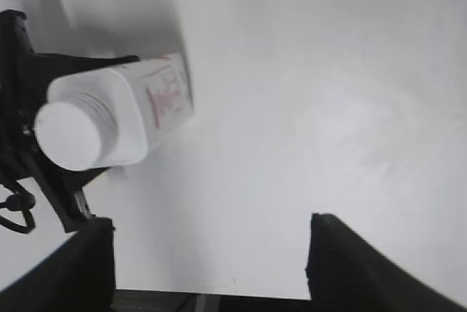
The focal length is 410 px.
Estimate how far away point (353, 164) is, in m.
0.30
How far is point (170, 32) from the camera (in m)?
0.30
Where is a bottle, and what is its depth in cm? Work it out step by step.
Position in the image: (105, 116)
Edges: (103, 68), (123, 164)
Apparent size = √((123 - 103)² + (164 - 68)²) = 98 px
Physical size ≈ 5.5 cm
Distance = focal length · physical size / apparent size = 410 · 5.5 / 98 = 23.0 cm
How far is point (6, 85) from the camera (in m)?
0.27
